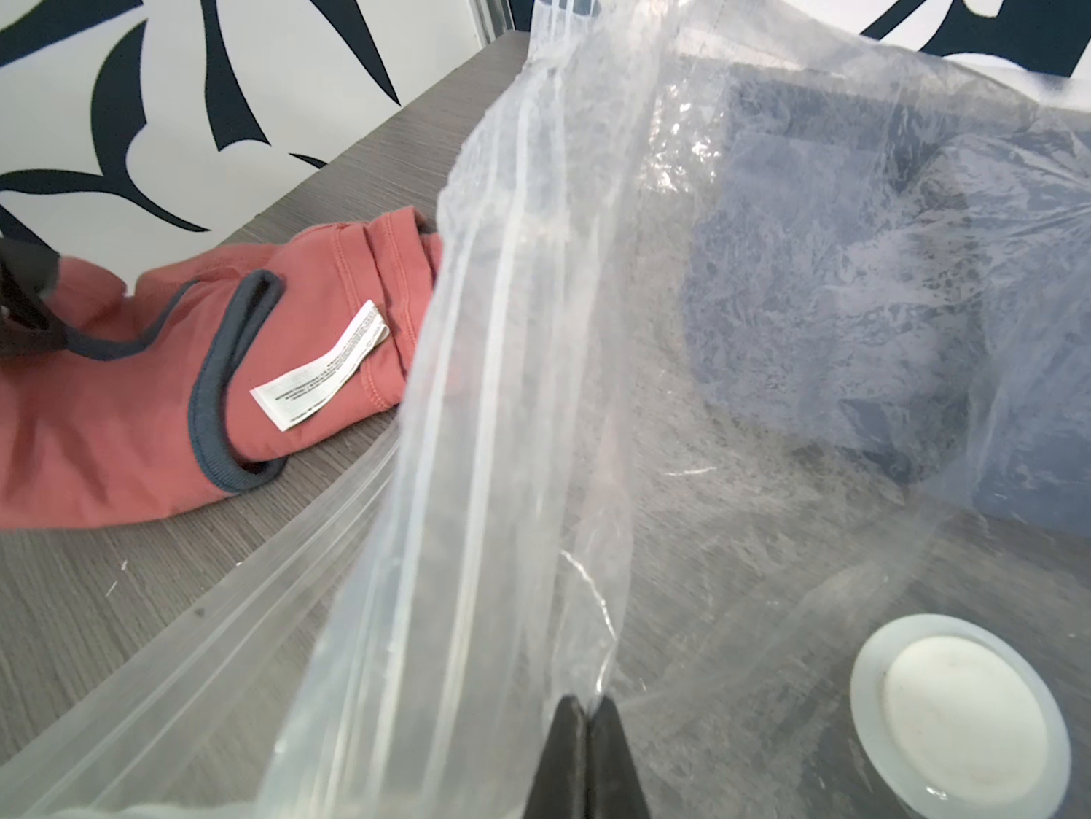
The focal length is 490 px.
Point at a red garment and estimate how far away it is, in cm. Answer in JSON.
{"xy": [61, 439], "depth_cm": 22.2}
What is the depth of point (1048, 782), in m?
0.140
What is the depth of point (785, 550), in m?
0.192
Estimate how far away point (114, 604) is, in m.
0.240
